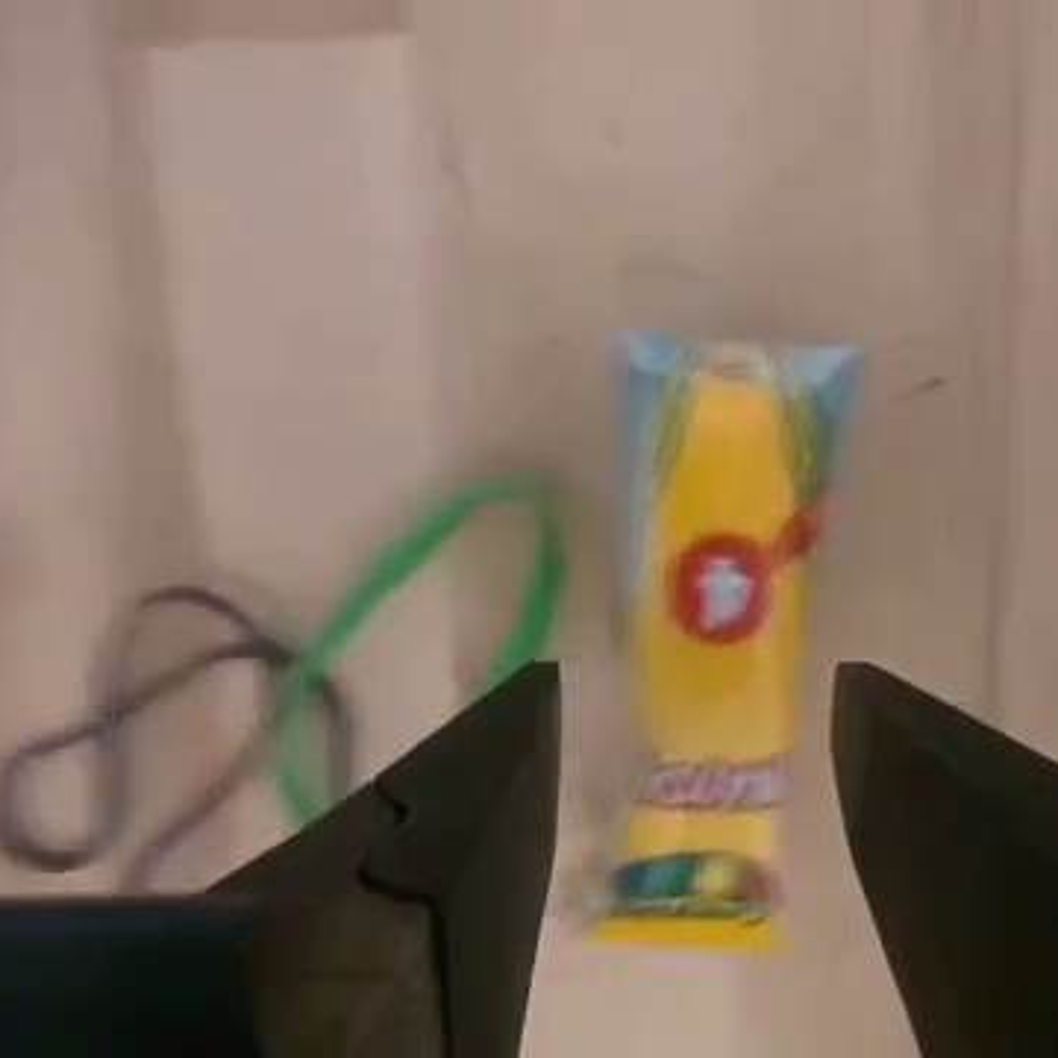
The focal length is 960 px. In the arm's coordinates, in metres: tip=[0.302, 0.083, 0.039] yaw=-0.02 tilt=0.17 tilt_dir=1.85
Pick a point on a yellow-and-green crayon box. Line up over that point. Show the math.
Yellow-and-green crayon box: at (736, 401)
Where the gripper would land: (705, 645)
Offset right in the picture ≈ 0.003 m
Offset up in the picture ≈ 0.032 m
Picture right, in the arm's axes = (cos(yaw), sin(yaw)) = (cos(-0.02), sin(-0.02)) = (1.000, -0.020)
Picture up, in the arm's axes = (-sin(yaw), cos(yaw)) = (0.020, 1.000)
Move = offset right × picture right + offset up × picture up = 0.003 × (1.000, -0.020) + 0.032 × (0.020, 1.000) = (0.004, 0.032) m
Target = tip + move = (0.302, 0.083) + (0.004, 0.032) = (0.306, 0.115) m
Distance to move = √(0.004² + 0.032²) = 0.032 m
Lined up before the move (within 0.02 m)? 0.032 ≥ 0.02, so no
